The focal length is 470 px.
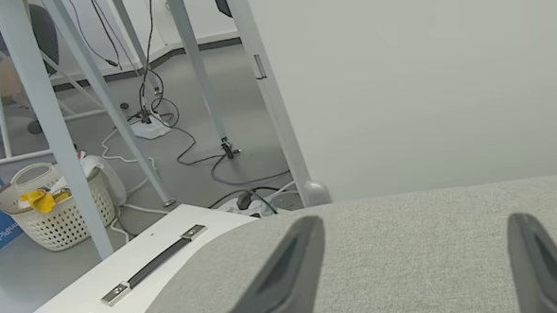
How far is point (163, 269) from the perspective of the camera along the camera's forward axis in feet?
2.48

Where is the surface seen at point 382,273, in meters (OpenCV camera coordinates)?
(0.072, 0.083, 0.315)

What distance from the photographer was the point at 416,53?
0.56m

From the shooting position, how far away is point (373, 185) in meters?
0.68

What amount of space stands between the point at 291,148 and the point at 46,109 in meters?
0.53

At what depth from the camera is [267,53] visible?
2.074 ft

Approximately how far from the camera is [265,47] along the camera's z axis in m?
0.63

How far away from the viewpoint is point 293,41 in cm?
60.8

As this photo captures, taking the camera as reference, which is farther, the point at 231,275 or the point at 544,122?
the point at 544,122

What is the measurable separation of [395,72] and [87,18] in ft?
6.86

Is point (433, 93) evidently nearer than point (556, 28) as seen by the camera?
No

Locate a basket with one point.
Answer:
(63, 211)

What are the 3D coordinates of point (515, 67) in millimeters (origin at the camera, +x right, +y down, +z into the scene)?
(281, -110, 514)

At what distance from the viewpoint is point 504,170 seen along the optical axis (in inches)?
22.97

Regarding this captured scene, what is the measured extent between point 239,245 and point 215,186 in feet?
2.98

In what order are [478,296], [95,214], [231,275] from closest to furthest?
[478,296], [231,275], [95,214]

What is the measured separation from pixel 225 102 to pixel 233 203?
91.1 cm

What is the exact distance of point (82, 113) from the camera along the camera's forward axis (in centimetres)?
236.3
